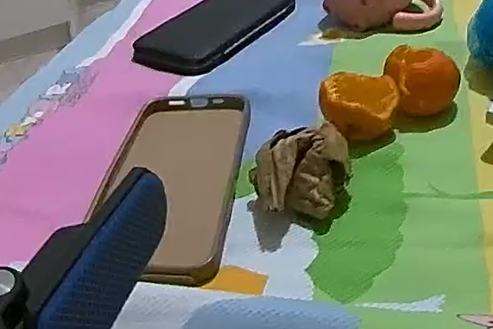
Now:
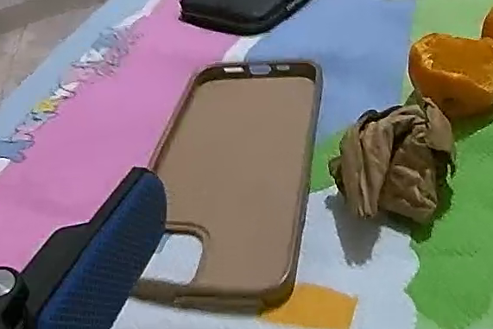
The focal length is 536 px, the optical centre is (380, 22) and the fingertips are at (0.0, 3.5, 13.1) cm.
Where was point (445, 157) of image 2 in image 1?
[339, 167]
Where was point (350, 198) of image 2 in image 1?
[262, 197]
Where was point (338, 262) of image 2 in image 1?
[255, 249]
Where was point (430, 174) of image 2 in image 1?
[327, 180]
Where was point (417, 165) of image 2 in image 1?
[316, 173]
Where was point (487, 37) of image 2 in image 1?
[386, 75]
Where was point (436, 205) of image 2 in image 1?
[333, 205]
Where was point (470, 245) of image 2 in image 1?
[361, 238]
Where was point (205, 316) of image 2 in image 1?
[147, 285]
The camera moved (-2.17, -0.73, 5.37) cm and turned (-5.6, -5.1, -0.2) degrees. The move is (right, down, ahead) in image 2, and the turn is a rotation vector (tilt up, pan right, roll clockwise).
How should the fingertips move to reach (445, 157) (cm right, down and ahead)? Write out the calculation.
Match in image 1: (339, 167)
Lens distortion: small
Without the rotation = (339, 167) rotated by (5.6, 5.1, 0.2) degrees = (387, 112)
Disparity in x = 387 − 445 = -58 px
Pixels from centre = 387 − 380 = 7 px
Depth = (focal length × move right − pixels from centre × move ahead) ÷ disparity = (536 × (-2.17) − 7 × 5.37) ÷ (-58) = (-1163.12 − 37.59) ÷ (-58) = -1200.71 ÷ (-58) = 20.7 cm
Right of the camera = (x − centre x) × depth ÷ focal length = (445 − 380) × 20.7 ÷ 536 = 2.5 cm
Down from the camera = (y − centre y) × depth ÷ focal length = (157 − 22) × 20.7 ÷ 536 = 5.2 cm
From the fingertips = (right, down, depth) − fingertips = (2.5, 5.2, 20.7) − (0.0, 3.5, 13.1) = (2.5, 1.7, 7.6) cm
Between the fingers? no
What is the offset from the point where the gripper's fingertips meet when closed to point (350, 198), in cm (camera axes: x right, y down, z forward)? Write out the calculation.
Match in image 1: (262, 197)
Lens distortion: too large to triangulate
Depth ≈ 18.9 cm
Right of the camera ≈ -1.1 cm
Down from the camera ≈ 6.4 cm
From the fingertips = (right, down, depth) − fingertips = (-1.1, 6.4, 18.9) − (0.0, 3.5, 13.1) = (-1.1, 2.9, 5.8) cm
Between the fingers? no
